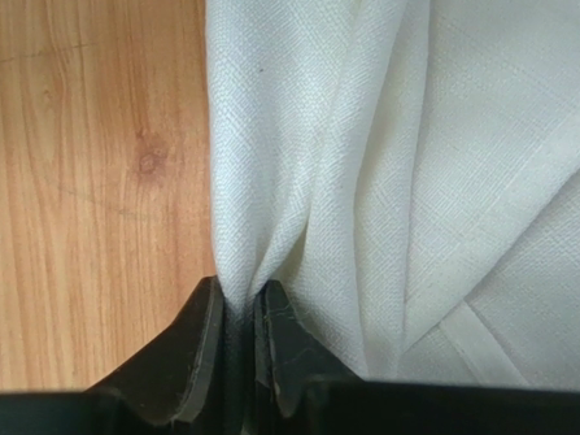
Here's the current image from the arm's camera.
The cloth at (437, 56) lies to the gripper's right.
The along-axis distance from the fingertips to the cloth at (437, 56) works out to 4 centimeters.
